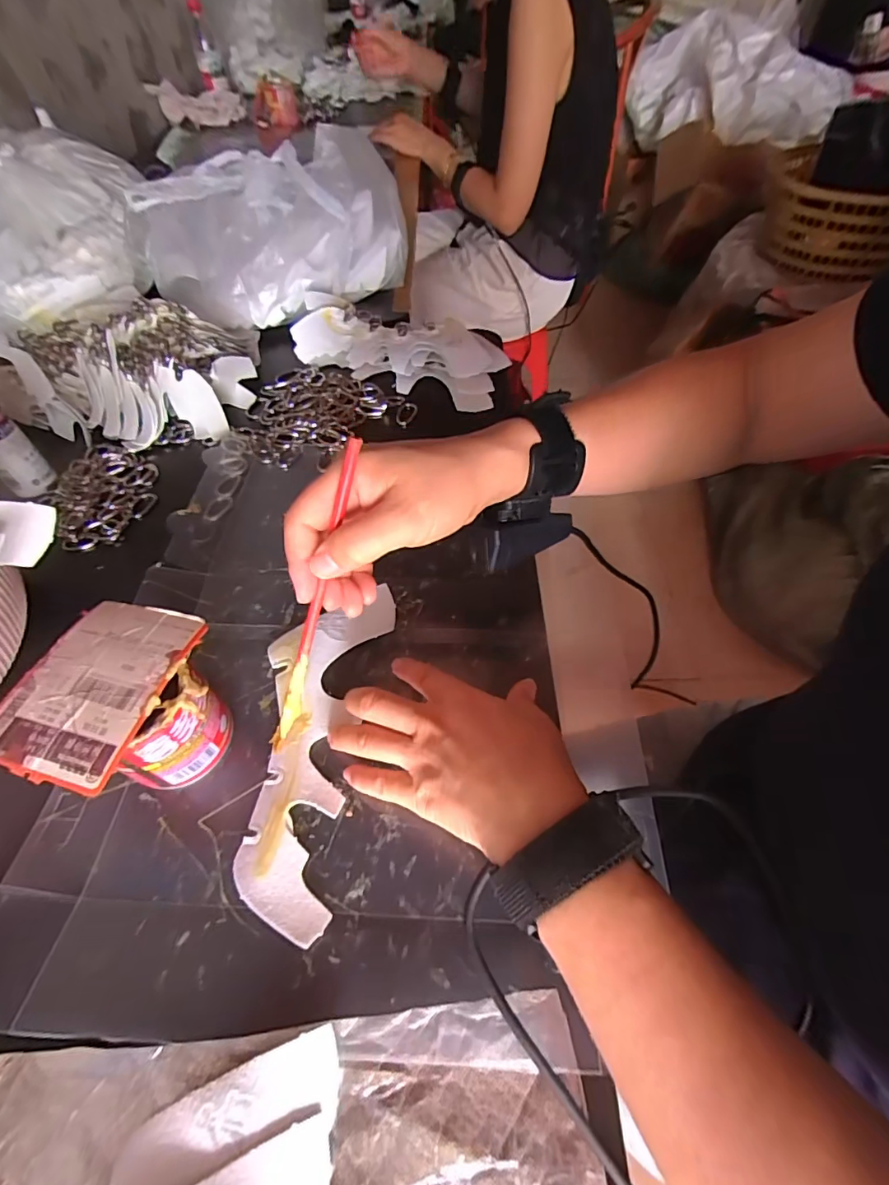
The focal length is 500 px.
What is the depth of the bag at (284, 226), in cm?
61.8
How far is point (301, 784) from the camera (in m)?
0.309
